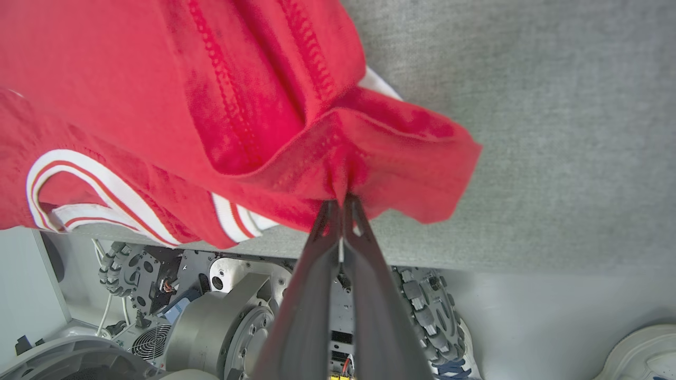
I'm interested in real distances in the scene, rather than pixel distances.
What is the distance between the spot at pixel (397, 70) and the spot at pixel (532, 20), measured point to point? around 0.047 m
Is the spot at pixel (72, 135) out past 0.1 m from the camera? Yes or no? yes
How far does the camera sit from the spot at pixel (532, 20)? around 0.084 m
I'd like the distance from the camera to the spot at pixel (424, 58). around 0.096 m
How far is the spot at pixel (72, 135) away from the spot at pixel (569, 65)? around 0.254 m
